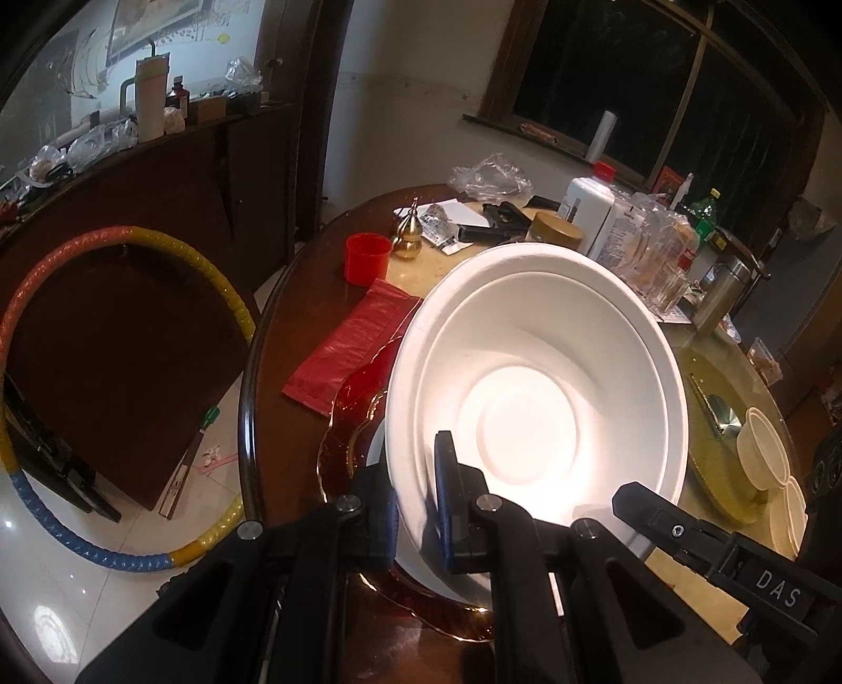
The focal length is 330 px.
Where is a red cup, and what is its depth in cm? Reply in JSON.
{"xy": [367, 252], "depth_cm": 36.6}
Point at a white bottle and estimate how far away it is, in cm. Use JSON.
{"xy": [589, 200], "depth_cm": 34.3}
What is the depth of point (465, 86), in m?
1.109
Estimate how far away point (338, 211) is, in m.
1.736
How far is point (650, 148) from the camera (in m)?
1.047
